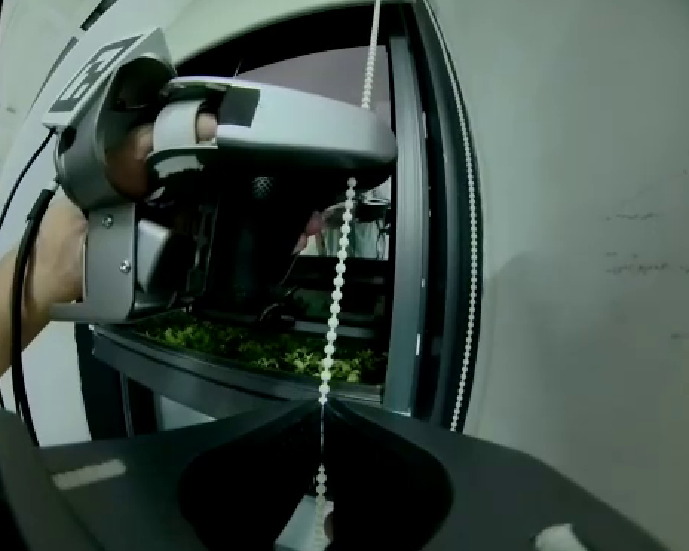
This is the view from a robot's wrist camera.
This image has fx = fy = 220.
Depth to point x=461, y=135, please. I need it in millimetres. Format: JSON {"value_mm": 211}
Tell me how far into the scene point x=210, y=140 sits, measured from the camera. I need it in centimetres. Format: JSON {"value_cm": 9.1}
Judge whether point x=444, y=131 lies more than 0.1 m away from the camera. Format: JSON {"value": true}
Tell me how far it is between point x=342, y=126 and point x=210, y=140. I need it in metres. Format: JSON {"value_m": 0.065}
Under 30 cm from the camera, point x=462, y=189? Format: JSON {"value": true}
